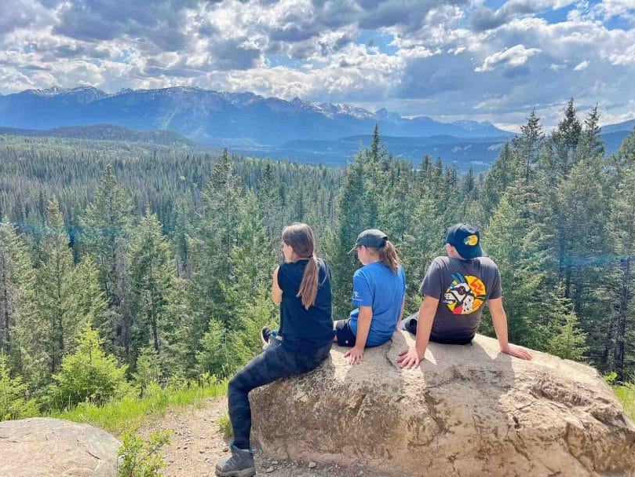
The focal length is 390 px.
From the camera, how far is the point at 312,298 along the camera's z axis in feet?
15.1

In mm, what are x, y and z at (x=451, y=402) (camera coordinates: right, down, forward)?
(1566, 1915, 4536)

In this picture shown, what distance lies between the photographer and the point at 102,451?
4.69 meters

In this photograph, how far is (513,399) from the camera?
4499mm

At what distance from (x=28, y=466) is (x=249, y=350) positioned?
12.0m

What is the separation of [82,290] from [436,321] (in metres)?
32.3

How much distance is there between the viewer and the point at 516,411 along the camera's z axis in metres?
4.41

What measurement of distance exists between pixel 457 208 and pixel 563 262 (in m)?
23.3

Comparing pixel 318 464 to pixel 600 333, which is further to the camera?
pixel 600 333

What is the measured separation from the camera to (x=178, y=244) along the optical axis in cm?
7005

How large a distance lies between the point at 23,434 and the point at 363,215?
24762mm

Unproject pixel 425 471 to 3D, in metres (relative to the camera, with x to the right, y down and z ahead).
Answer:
(1.27, 2.75, 4.59)

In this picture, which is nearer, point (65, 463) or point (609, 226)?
point (65, 463)

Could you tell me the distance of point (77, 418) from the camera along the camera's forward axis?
6975 mm

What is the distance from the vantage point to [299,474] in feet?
16.0

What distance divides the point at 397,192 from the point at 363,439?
39482 mm

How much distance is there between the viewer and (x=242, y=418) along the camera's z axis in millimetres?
4837

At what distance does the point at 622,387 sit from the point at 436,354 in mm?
6153

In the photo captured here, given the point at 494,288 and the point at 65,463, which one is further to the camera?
the point at 494,288

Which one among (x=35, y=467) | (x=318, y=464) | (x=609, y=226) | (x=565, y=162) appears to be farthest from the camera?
(x=565, y=162)

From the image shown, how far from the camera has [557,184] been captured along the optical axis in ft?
108

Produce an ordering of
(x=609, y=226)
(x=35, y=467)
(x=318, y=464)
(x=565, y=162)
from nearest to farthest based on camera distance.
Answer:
1. (x=35, y=467)
2. (x=318, y=464)
3. (x=609, y=226)
4. (x=565, y=162)

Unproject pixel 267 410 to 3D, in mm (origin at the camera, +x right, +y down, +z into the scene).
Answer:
(-681, 2328, 5256)
